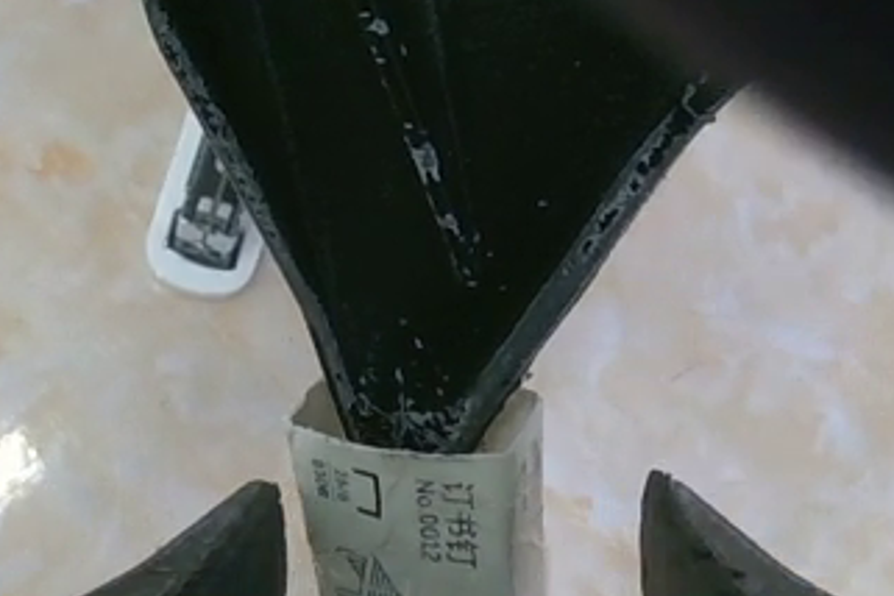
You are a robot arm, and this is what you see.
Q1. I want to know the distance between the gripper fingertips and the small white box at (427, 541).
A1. 1.0 cm

